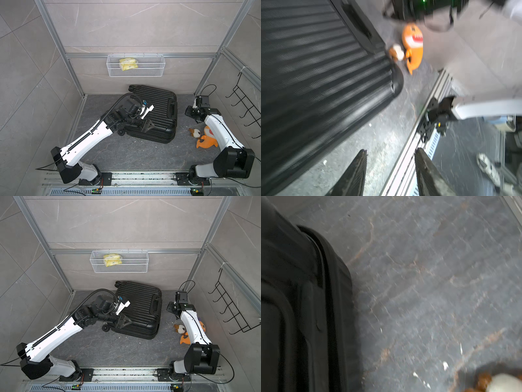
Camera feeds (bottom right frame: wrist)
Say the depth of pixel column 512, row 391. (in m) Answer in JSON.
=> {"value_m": 0.197}
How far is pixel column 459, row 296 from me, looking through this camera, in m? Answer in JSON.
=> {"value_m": 0.273}
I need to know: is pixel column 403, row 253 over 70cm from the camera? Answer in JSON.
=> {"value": false}
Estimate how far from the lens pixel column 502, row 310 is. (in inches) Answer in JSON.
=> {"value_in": 10.0}
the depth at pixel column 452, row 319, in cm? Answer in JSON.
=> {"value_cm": 26.6}
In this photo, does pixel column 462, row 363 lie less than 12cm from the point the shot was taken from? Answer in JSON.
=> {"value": false}
